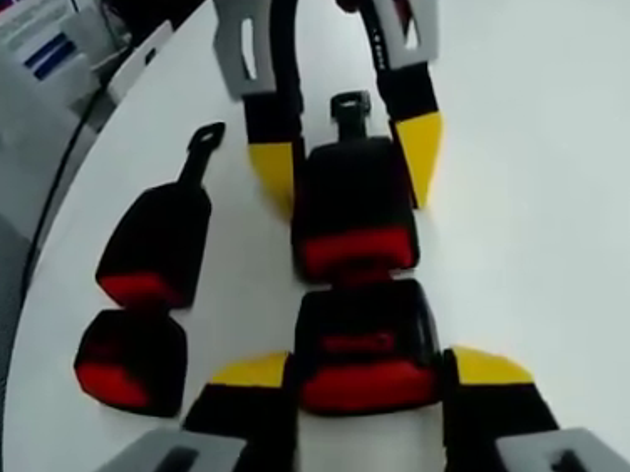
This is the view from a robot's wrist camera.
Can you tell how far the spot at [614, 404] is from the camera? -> around 3.5 inches
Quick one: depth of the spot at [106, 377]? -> around 4.8 inches
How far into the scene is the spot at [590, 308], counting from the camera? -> around 4.6 inches
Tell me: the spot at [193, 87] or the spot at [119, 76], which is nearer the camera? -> the spot at [193, 87]
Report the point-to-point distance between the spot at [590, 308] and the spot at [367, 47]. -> around 11.4 inches
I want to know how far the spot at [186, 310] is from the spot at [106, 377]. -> around 2.3 inches
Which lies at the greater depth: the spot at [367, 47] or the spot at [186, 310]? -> the spot at [367, 47]
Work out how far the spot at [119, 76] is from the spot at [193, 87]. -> around 15.3 inches
